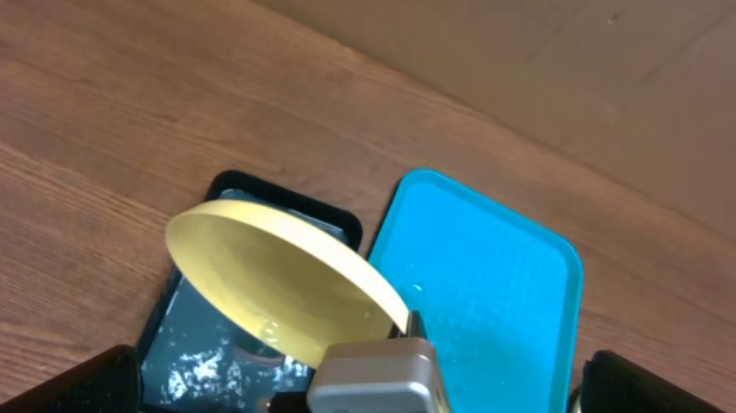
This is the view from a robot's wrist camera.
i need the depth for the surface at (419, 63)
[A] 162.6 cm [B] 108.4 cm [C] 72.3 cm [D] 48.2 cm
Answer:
C
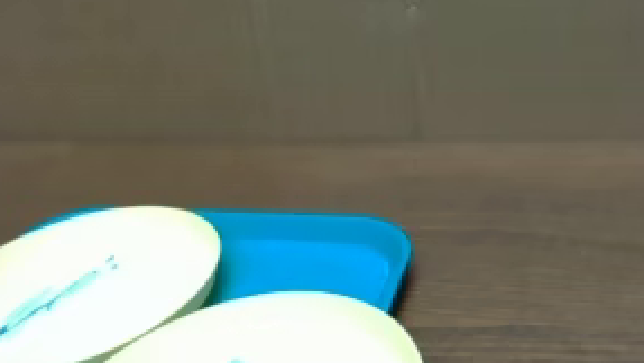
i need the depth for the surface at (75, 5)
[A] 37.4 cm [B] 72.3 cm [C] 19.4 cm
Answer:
B
